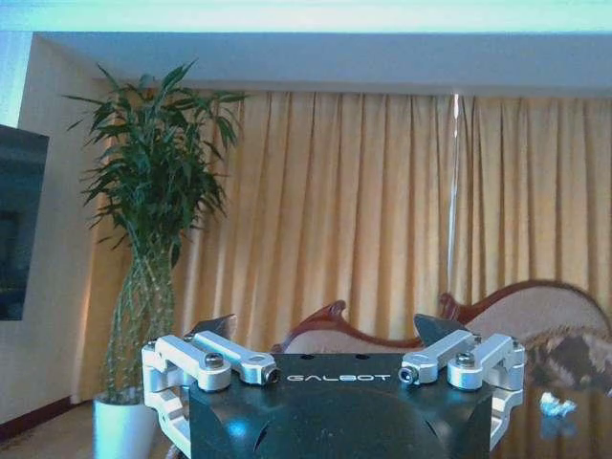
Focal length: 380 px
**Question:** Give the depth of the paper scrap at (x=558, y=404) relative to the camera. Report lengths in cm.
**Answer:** 62.4 cm.

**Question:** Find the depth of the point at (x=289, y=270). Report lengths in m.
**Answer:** 2.566 m.

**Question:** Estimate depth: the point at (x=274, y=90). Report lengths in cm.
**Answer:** 272.3 cm.

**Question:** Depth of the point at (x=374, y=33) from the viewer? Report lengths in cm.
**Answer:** 191.0 cm.

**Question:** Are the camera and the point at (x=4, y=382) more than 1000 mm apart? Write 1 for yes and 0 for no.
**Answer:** 1

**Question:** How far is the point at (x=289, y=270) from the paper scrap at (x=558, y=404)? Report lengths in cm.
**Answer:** 201.9 cm.

